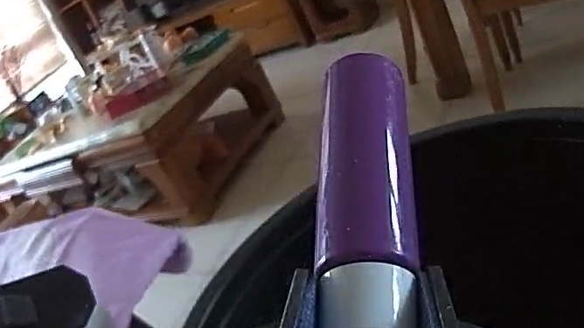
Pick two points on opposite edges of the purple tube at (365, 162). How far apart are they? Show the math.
Physical size ~ 2.4 cm
Edges: (320, 165), (410, 161)
Apparent size = sqrt((410 - 320)**2 + (165 - 161)**2) = 90 px
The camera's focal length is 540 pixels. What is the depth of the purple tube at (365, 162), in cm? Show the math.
Distance from the camera = focal length * physical size / apparent size = 540 * 2.4 / 90 = 14.4 cm
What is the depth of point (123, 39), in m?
2.421
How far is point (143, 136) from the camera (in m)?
1.821
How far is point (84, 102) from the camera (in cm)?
245.7
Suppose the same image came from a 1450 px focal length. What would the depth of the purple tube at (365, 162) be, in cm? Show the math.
Distance from the camera = focal length * physical size / apparent size = 1450 * 2.4 / 90 = 38.7 cm
